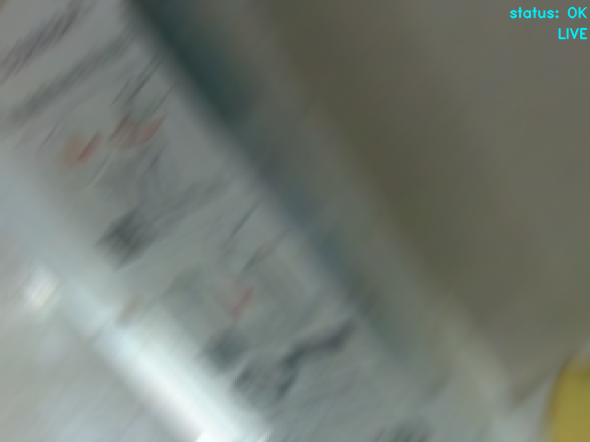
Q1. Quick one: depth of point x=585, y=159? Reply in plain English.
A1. Roughly 91 millimeters from the viewpoint.

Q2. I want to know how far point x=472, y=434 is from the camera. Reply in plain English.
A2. It's about 101 millimeters away.

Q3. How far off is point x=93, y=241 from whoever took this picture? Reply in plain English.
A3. The camera is 80 millimeters from point x=93, y=241.

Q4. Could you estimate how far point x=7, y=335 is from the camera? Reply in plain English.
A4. Point x=7, y=335 sits about 117 millimeters away.

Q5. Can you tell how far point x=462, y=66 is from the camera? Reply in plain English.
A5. Somewhere near 84 millimeters.

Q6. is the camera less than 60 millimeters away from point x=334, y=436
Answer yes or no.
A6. no

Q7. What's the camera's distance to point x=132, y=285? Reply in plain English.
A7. Estimated at 84 millimeters.

